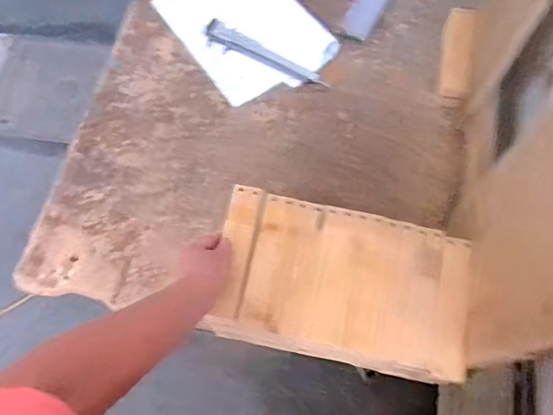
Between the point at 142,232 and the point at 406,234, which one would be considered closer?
the point at 406,234

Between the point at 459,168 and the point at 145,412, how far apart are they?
1011 mm

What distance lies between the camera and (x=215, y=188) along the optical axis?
823 millimetres

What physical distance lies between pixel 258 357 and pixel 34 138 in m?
1.086

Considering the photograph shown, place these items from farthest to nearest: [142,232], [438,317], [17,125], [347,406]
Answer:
[17,125]
[347,406]
[142,232]
[438,317]

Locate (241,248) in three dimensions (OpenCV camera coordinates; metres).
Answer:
(-0.045, 0.054, 0.634)

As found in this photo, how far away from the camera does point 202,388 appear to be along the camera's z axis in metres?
1.308

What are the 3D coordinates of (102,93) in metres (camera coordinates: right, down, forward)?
(-0.315, -0.207, 0.902)

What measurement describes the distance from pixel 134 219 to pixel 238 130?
0.239 meters

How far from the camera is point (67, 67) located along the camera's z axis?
169.2 cm

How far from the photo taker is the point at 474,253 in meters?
0.619

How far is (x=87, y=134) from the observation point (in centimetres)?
87.4

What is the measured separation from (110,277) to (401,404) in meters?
0.804

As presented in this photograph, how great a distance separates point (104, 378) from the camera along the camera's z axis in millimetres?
423

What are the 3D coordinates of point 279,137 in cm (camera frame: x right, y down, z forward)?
(0.5, -12.3, 86.2)

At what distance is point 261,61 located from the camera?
931 mm

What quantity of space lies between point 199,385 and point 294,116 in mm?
813

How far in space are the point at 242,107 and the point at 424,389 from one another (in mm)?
815

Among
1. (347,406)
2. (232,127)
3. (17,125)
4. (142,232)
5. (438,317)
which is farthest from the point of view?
(17,125)

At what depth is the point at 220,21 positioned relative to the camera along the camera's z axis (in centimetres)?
96.6

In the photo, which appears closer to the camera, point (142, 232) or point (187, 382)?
point (142, 232)

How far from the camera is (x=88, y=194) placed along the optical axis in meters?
0.814

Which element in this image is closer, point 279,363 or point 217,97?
point 217,97
